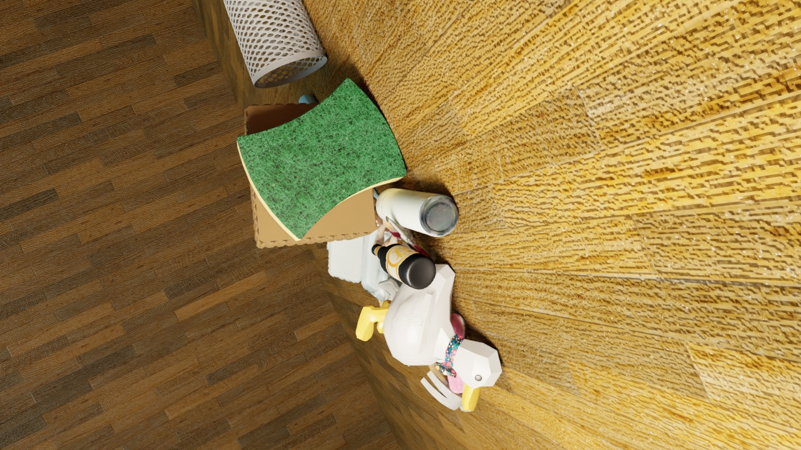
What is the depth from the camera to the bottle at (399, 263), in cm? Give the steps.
Edge pixels: (371, 248), (434, 278)
Real size across the line of sight: about 12.6 cm
Size in pixels = sqrt((434 - 371)^2 + (278 - 248)^2) = 70 px
Focal length: about 570 px
Depth = focal length * real size / size in pixels = 570 * 12.6 / 70 = 102.6 cm
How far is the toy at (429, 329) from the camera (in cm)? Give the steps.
Edge pixels: (401, 284), (472, 411)
Real size across the line of sight: about 26.3 cm
Size in pixels = sqrt((472 - 401)^2 + (411 - 284)^2) = 145 px
Depth = focal length * real size / size in pixels = 570 * 26.3 / 145 = 103.4 cm
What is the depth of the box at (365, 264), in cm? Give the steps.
Edge pixels: (365, 235), (380, 302)
Real size across the line of sight: about 16.3 cm
Size in pixels = sqrt((380 - 365)^2 + (302 - 235)^2) = 69 px
Depth = focal length * real size / size in pixels = 570 * 16.3 / 69 = 134.7 cm
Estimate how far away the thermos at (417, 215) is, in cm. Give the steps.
Edge pixels: (375, 205), (458, 217)
Real size across the line of sight: about 14.2 cm
Size in pixels = sqrt((458 - 375)^2 + (217 - 205)^2) = 84 px
Depth = focal length * real size / size in pixels = 570 * 14.2 / 84 = 96.4 cm
